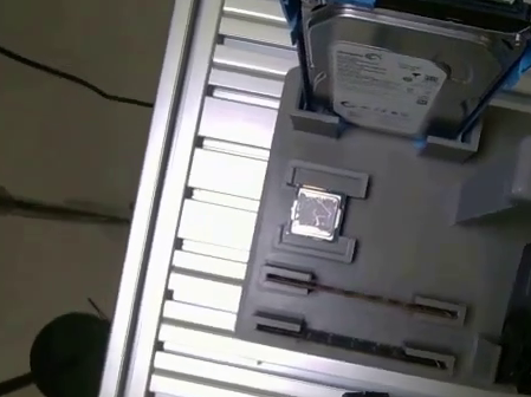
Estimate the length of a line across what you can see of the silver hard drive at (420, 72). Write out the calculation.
Real span ~ 9.8 cm
Edges: (308, 62), (498, 80)
Span in the image = sqrt((498 - 308)**2 + (80 - 62)**2) = 191 px
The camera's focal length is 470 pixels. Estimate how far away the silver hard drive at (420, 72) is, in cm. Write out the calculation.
Distance = focal length * real span / span in the image = 470 * 9.8 / 191 = 24.1 cm
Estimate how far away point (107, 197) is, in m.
1.165
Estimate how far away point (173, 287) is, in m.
0.355
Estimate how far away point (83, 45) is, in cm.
116.2
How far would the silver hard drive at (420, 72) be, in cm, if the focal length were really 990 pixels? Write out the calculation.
Distance = focal length * real span / span in the image = 990 * 9.8 / 191 = 50.8 cm
